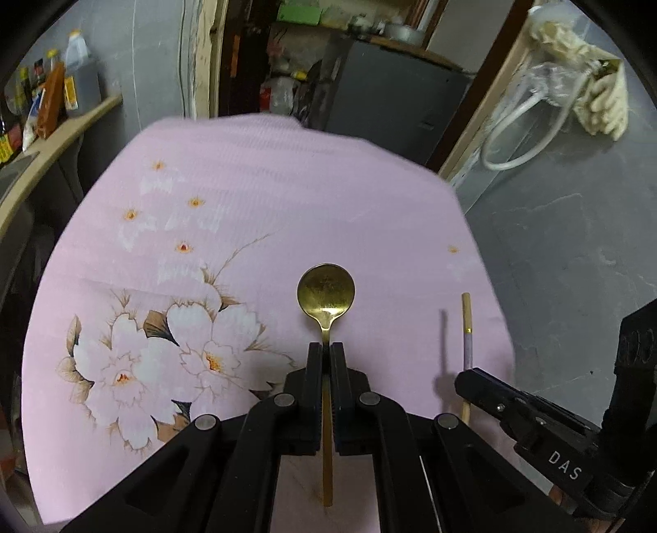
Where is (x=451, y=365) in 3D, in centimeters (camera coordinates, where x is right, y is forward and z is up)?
(10.8, 18.9, -6.8)

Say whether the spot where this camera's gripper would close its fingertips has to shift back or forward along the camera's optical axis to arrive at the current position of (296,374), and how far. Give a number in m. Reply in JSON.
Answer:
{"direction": "back", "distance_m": 0.033}

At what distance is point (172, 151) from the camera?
8.45 inches

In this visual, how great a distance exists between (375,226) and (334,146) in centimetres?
12.2

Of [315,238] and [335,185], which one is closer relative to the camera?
[315,238]

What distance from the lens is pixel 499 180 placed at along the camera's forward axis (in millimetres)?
572

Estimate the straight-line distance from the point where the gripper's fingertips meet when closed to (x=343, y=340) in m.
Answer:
0.05

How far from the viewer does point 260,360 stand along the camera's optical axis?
16.0cm

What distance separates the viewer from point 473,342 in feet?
0.67

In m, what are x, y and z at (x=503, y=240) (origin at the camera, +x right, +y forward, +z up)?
(0.505, 0.575, 0.128)

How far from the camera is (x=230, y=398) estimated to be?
0.468ft

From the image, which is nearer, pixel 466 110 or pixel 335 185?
pixel 335 185

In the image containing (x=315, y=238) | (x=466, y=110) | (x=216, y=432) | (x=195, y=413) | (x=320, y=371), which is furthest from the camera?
(x=466, y=110)

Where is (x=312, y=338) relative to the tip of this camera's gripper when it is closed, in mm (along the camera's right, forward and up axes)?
(-8, 45, -2)

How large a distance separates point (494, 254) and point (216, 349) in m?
0.74

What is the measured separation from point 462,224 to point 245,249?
0.881ft

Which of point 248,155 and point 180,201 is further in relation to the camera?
point 248,155

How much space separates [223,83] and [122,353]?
26.25 inches

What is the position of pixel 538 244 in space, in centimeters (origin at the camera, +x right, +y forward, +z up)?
(52.9, 45.1, 10.2)

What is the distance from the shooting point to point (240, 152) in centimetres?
23.4

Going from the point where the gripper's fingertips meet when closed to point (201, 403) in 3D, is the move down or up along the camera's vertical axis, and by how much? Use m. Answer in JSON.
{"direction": "down", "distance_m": 0.041}

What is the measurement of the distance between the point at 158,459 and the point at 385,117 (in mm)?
1053

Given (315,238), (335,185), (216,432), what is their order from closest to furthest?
(216,432)
(315,238)
(335,185)

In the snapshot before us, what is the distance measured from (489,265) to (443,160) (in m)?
0.35

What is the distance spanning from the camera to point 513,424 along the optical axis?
0.316 feet

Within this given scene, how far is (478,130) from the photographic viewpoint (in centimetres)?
48.9

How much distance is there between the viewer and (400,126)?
82.6 cm
